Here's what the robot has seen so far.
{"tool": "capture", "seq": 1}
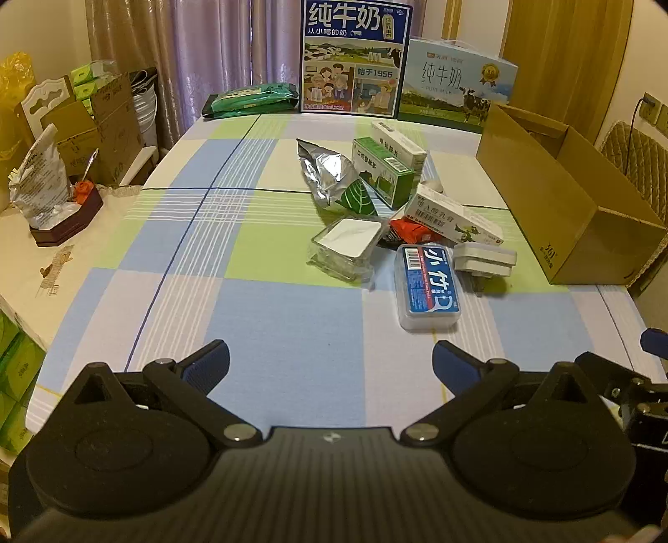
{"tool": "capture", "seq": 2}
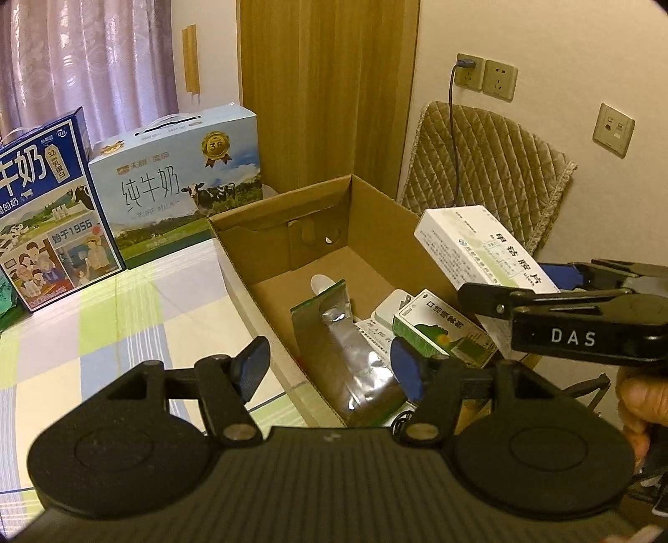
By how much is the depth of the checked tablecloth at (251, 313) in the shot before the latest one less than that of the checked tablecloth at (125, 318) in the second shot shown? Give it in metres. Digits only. 0.087
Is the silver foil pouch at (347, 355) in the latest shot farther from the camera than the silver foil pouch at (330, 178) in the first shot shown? no
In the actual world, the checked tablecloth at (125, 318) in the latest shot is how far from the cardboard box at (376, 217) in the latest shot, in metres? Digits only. 0.389
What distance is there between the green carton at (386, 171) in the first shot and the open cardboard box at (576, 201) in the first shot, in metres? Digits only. 0.254
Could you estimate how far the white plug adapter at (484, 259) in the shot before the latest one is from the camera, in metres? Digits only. 0.295
